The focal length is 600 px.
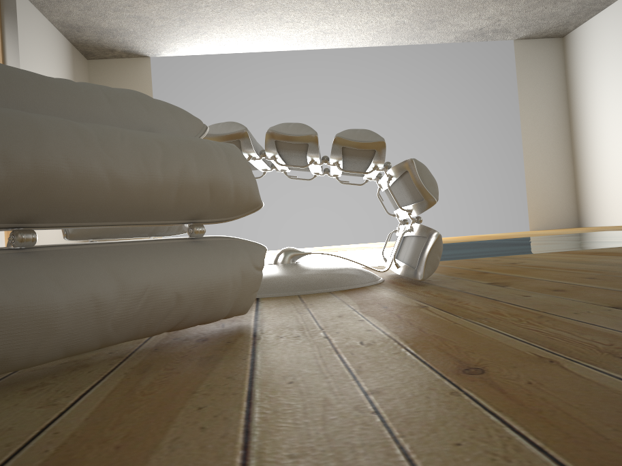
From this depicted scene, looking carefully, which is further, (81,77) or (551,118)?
(551,118)

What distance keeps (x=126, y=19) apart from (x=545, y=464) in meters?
6.44

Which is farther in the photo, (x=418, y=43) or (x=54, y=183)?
(x=418, y=43)

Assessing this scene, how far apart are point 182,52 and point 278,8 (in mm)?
1675

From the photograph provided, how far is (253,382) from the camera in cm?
58

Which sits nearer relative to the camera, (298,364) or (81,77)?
(298,364)

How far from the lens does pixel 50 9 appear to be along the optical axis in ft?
18.6

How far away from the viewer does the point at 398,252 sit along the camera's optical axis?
65.8 inches

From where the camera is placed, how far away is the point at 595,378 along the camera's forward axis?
0.50m

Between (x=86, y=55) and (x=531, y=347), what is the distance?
7354 millimetres

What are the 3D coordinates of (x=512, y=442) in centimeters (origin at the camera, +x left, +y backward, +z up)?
(-12, -37, -13)

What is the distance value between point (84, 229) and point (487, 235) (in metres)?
5.81

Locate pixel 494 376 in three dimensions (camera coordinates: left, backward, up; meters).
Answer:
(-0.16, -0.53, -0.13)

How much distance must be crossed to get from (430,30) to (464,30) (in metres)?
0.43

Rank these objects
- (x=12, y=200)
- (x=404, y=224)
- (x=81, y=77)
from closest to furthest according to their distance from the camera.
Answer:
1. (x=12, y=200)
2. (x=404, y=224)
3. (x=81, y=77)

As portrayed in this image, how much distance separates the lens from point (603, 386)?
48cm

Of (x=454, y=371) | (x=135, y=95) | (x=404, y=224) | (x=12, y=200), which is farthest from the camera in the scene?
(x=404, y=224)

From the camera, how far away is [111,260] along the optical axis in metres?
0.74

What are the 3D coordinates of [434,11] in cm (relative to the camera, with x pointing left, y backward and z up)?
(-133, -642, 238)

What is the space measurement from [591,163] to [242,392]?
7.62m

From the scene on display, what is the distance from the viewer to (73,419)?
0.50 m

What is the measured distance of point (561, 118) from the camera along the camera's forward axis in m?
7.66

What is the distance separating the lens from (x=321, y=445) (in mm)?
392
